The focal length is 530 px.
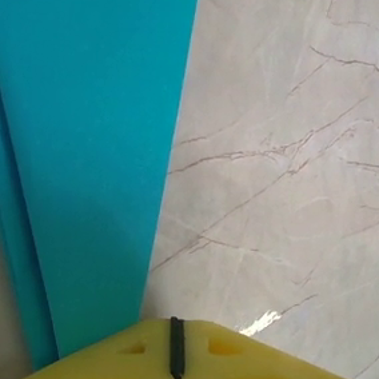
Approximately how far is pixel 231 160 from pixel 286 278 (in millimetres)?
37

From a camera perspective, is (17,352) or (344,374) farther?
(344,374)

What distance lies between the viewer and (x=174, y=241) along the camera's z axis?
0.310 feet

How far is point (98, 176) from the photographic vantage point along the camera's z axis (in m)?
0.076

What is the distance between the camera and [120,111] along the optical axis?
7.6 cm

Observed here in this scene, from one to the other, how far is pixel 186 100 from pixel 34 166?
0.100 ft

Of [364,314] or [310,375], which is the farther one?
[364,314]

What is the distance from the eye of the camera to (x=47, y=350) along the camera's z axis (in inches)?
3.12

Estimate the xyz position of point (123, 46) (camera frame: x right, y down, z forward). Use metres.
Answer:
(-0.009, -0.021, 0.073)

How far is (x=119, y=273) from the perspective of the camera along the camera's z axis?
8.4cm

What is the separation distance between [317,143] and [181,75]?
0.155 ft

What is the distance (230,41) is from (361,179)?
0.062m

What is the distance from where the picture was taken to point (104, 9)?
0.230ft

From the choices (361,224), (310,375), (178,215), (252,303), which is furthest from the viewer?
(361,224)

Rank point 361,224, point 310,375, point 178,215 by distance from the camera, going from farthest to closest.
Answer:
point 361,224 → point 178,215 → point 310,375

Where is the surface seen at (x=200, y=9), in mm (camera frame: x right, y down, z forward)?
(2, -30, 86)

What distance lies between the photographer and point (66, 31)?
2.64 inches

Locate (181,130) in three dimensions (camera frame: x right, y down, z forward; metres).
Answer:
(-0.001, -0.010, 0.089)

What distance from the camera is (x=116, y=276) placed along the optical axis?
0.083 metres

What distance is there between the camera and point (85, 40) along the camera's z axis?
6.9cm

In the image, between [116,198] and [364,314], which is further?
[364,314]

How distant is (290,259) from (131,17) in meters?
0.071

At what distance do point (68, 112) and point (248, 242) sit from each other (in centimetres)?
5.3
